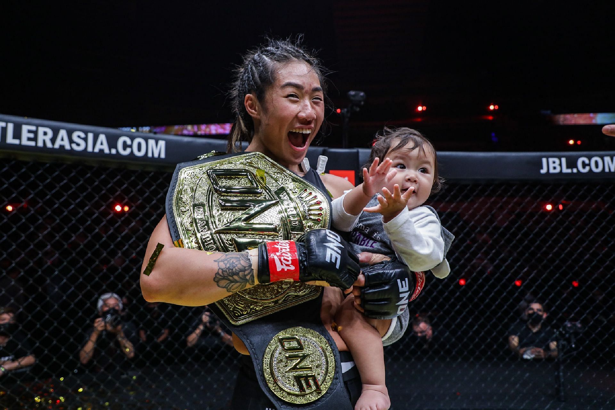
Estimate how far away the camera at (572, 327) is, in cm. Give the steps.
Edges: (559, 329), (582, 327)
Real size ≈ 15.1 cm
Size in pixels = √((582 − 559)² + (329 − 327)²) = 23 px
Focal length ≈ 470 px
Depth = focal length × real size ÷ size in pixels = 470 × 15.1 ÷ 23 = 308.6 cm
